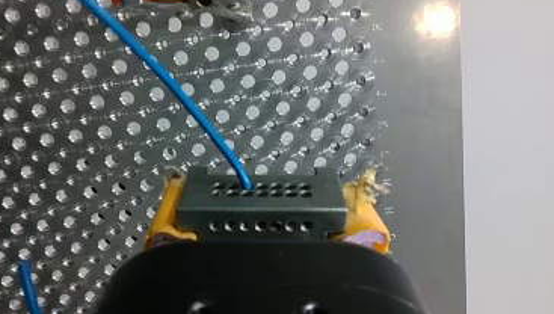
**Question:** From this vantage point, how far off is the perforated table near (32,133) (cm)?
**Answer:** 30.6 centimetres.

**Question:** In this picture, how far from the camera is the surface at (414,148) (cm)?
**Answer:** 32.9 centimetres.

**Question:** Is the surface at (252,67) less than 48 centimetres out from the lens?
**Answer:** Yep.

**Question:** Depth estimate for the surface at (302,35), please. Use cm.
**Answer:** 31.1 centimetres.

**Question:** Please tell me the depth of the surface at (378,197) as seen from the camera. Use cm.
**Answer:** 33.9 centimetres.

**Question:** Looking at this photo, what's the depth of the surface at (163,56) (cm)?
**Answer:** 31.5 centimetres.

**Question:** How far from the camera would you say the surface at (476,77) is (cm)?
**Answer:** 32.9 centimetres.

